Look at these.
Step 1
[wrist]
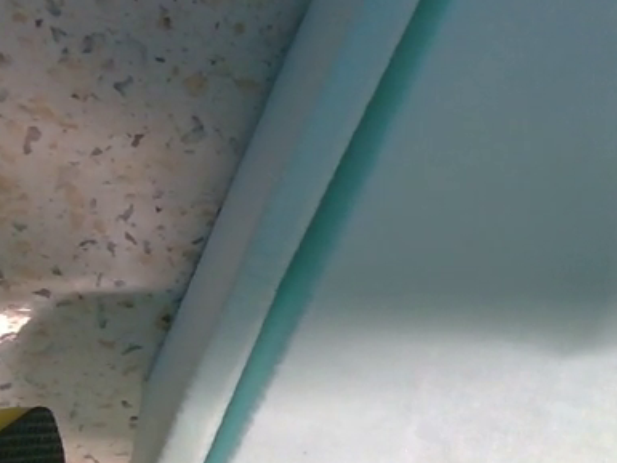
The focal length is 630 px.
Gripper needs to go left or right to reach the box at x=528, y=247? Right, no doubt.
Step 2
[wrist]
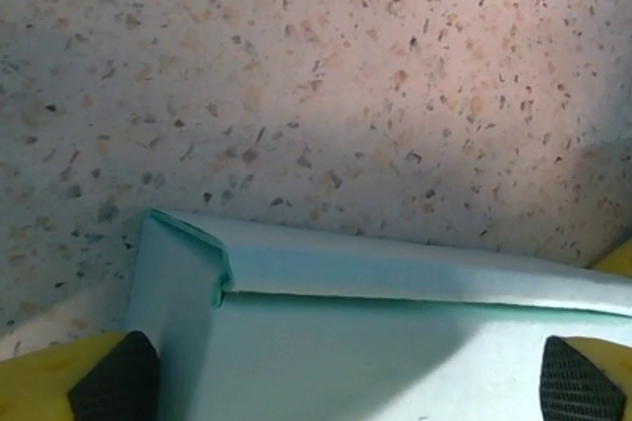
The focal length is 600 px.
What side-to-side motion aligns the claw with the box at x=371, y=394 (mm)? 4 mm right or so.
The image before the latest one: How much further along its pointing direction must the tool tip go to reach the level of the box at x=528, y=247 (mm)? About 12 mm, forward only.
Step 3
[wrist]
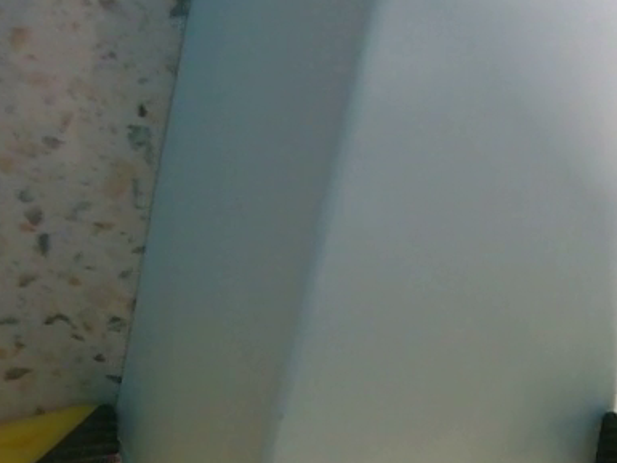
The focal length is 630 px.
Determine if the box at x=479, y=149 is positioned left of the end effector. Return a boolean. false
